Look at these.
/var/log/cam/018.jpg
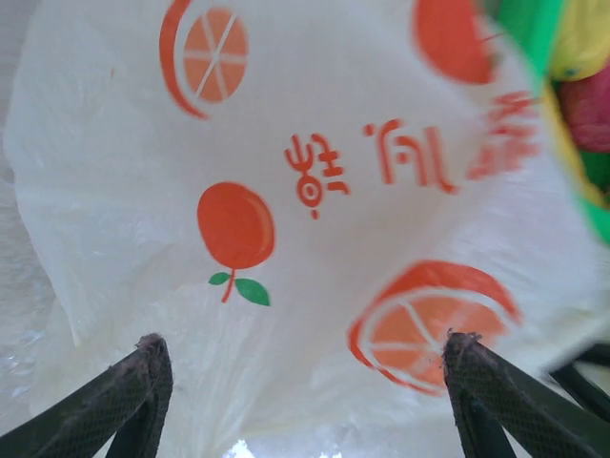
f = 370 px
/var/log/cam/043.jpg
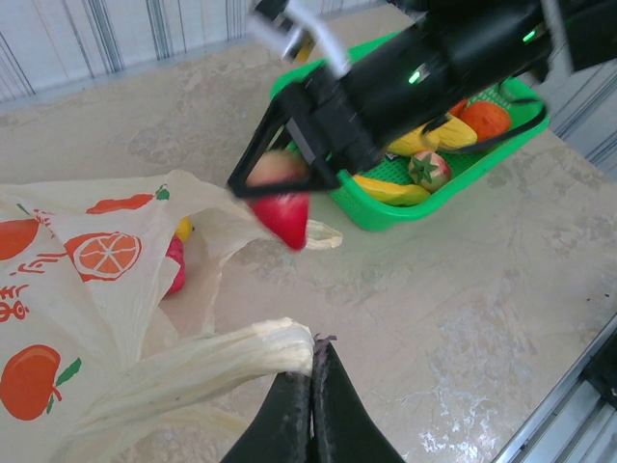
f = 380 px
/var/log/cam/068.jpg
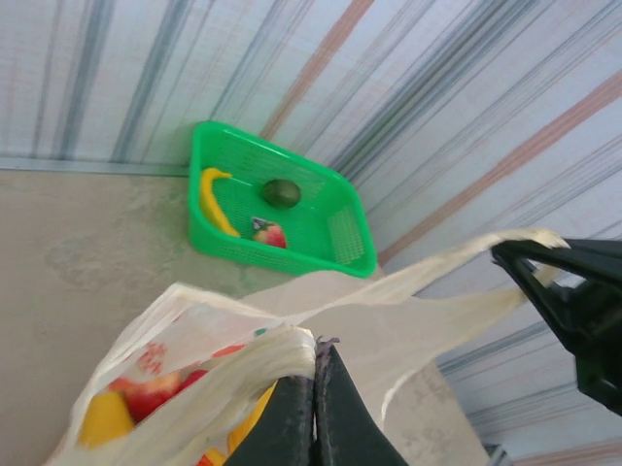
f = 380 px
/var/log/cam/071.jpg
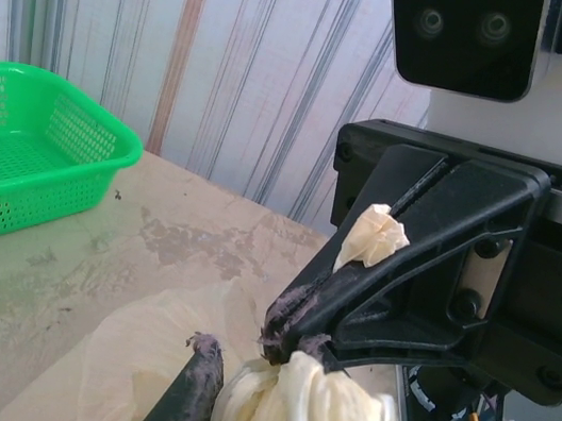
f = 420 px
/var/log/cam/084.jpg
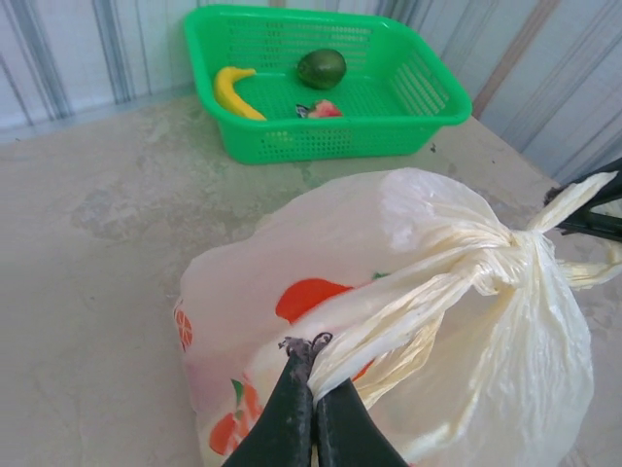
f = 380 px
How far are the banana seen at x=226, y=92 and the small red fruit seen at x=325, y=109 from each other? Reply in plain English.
The distance of the banana seen at x=226, y=92 from the small red fruit seen at x=325, y=109 is about 14.1 cm.
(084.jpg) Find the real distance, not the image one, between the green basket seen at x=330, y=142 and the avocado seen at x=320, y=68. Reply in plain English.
The direct distance between the green basket seen at x=330, y=142 and the avocado seen at x=320, y=68 works out to 16.8 cm.
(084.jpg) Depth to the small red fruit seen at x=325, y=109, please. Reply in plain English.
As far as I can tell, the small red fruit seen at x=325, y=109 is 51.7 cm from the camera.
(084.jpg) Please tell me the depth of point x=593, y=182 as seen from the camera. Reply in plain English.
Along the camera's viewing axis, point x=593, y=182 is 16.7 cm out.
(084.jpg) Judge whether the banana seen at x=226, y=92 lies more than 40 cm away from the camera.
Yes.
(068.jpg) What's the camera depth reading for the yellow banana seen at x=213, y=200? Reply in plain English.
As far as I can tell, the yellow banana seen at x=213, y=200 is 65.9 cm from the camera.
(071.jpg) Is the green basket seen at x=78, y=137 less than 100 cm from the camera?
Yes.
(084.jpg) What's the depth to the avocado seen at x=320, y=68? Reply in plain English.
The scene depth at the avocado seen at x=320, y=68 is 58.9 cm.
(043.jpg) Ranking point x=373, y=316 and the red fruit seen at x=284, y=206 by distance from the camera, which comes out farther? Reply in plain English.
Looking at point x=373, y=316 and the red fruit seen at x=284, y=206, the one further back is point x=373, y=316.
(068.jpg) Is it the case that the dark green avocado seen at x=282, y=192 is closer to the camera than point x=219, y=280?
No.
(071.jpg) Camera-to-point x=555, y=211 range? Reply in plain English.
The camera sees point x=555, y=211 at a depth of 12.8 cm.
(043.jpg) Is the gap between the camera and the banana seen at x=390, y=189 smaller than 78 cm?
Yes.
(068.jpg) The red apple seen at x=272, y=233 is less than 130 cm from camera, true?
Yes.
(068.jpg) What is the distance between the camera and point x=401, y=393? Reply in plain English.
Relative to the camera, point x=401, y=393 sits at a depth of 70.8 cm.
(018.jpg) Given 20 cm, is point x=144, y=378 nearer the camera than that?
Yes.
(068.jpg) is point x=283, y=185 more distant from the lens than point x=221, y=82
Yes.
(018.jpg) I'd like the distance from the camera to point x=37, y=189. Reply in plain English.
The distance from the camera to point x=37, y=189 is 20.4 cm.
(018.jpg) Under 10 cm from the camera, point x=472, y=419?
Yes.
